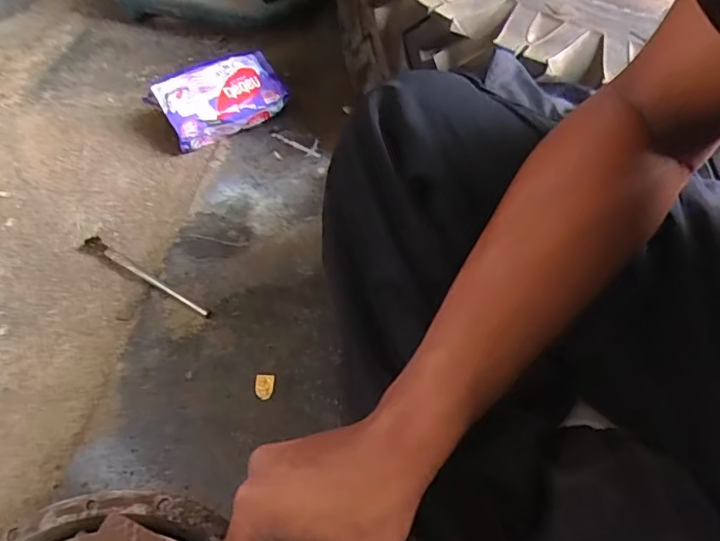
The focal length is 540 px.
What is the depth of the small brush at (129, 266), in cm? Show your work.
Edge pixels: (83, 241), (209, 311)
Real size across the view ~ 15.0 cm
Apparent size = sqrt((209 - 83)**2 + (311 - 241)**2) = 144 px
Distance from the camera = focal length * real size / apparent size = 540 * 15.0 / 144 = 56.2 cm
